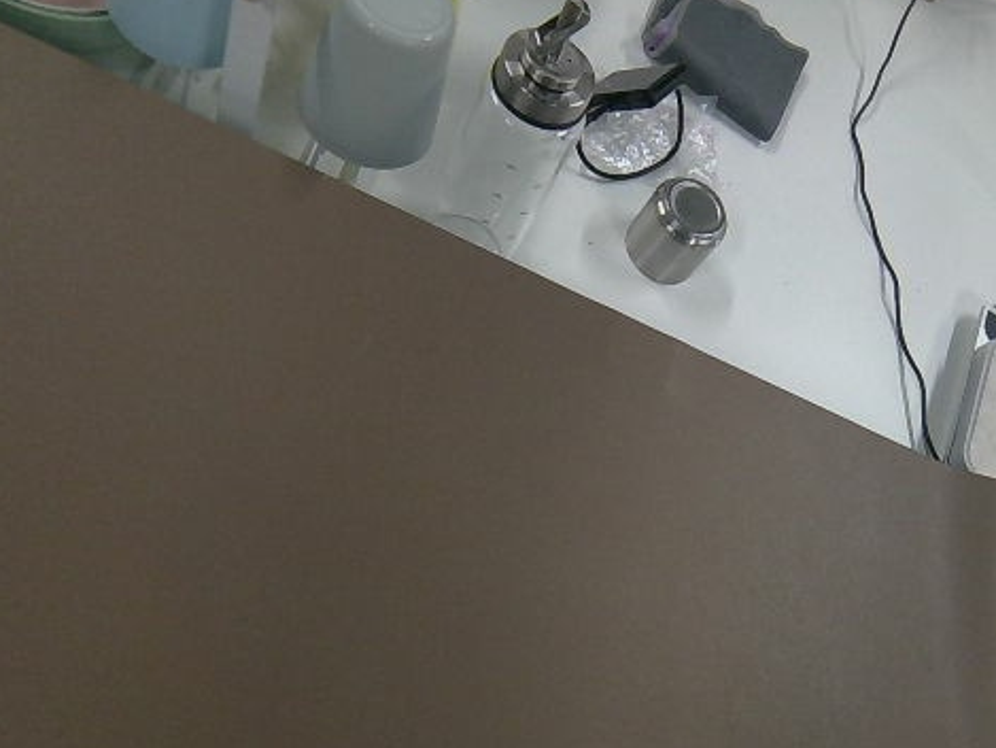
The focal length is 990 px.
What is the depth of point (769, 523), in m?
0.533
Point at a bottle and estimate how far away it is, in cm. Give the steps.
Position in the image: (521, 130)
Edges: (484, 98), (575, 140)
Span in the image = √((575 - 484)² + (140 - 98)²) = 100 px
Physical span ≈ 5.0 cm
Depth = focal length × physical span / span in the image = 990 × 5.0 / 100 = 49.5 cm
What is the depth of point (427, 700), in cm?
42.3
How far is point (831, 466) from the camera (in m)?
0.565
